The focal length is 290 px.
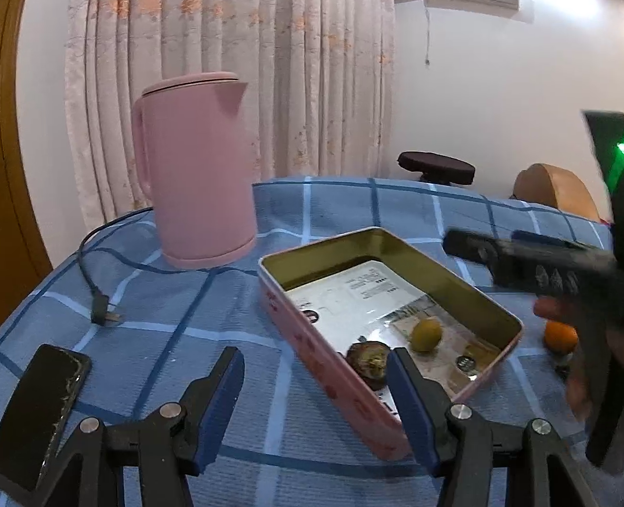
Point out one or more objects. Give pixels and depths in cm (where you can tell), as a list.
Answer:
- small yellow-brown fruit [425,330]: 22.1 cm
- pink tin box [310,335]: 19.3 cm
- black phone [36,415]
- pink kettle [197,173]: 29.7 cm
- dark brown fruit [370,364]: 19.6 cm
- dark stool [435,168]: 195.2 cm

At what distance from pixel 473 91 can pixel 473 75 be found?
15.5cm

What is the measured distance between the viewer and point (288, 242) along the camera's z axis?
1.304ft

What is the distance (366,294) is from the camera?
29.5cm

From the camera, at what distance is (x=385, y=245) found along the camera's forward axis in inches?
12.98

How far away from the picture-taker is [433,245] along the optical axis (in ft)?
1.279

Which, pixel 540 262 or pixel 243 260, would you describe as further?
pixel 243 260

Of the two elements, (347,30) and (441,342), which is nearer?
(441,342)

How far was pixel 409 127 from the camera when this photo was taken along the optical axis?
7.928ft

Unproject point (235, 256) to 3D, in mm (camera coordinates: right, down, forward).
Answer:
(-94, 3, 357)

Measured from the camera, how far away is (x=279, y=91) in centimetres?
126.0

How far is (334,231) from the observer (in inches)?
16.83

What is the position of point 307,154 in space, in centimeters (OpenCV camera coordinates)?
(-2.4, -52.7, 150.3)

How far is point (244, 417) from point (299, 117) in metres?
1.413

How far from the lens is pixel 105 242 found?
0.348m

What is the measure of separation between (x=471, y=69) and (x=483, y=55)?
0.642ft

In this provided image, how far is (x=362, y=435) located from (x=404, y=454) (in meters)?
0.033

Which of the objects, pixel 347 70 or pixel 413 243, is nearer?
pixel 413 243
